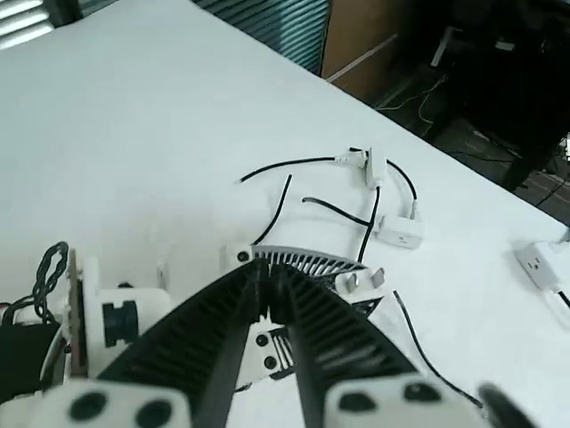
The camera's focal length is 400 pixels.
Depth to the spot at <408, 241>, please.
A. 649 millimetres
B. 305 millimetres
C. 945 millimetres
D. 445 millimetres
D
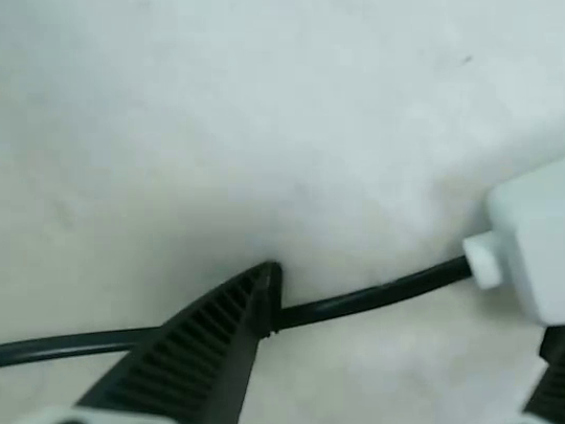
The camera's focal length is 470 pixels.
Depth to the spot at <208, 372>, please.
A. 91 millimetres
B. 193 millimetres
A
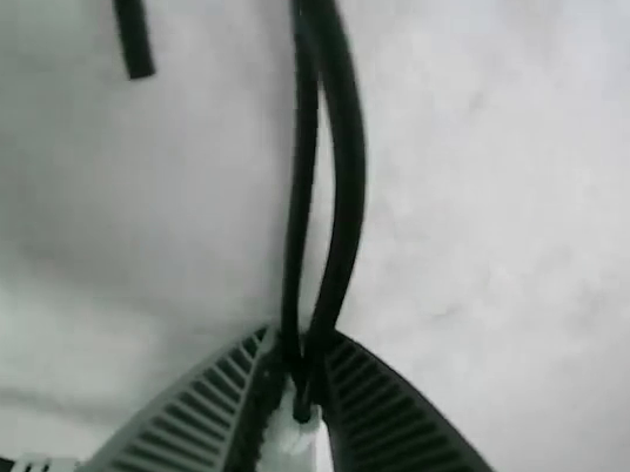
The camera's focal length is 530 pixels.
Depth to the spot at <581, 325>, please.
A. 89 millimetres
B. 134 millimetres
B
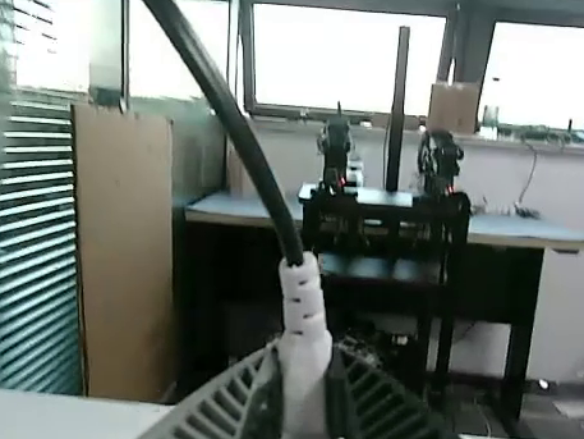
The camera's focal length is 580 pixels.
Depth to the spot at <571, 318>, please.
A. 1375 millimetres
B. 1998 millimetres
B
